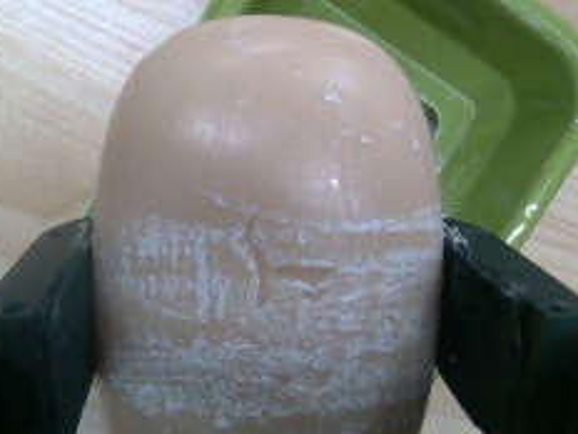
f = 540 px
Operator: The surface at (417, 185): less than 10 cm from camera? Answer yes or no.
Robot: yes
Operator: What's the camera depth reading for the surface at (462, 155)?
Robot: 15.3 cm
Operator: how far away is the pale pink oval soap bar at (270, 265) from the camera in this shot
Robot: 6.8 cm
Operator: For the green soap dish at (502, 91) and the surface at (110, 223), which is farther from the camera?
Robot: the green soap dish at (502, 91)
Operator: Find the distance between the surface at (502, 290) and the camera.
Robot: 7.5 cm
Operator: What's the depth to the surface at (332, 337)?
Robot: 7.2 cm
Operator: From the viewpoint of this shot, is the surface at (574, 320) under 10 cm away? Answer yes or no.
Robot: yes
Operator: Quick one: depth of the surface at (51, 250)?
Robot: 7.6 cm
